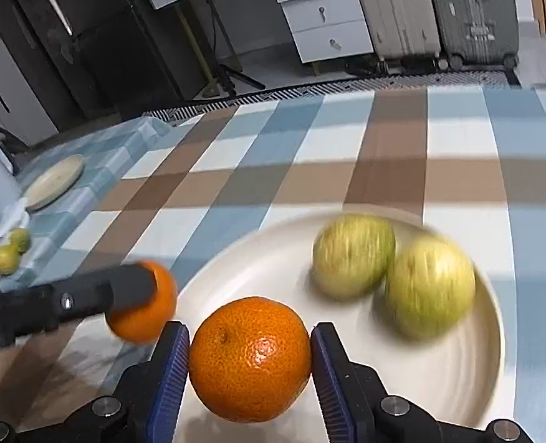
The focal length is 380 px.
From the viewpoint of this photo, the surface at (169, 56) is 206 cm away.
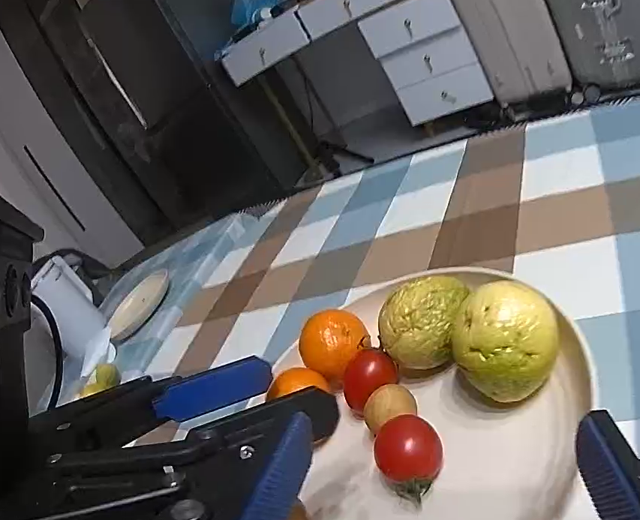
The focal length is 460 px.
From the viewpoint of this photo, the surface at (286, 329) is 38 cm away.
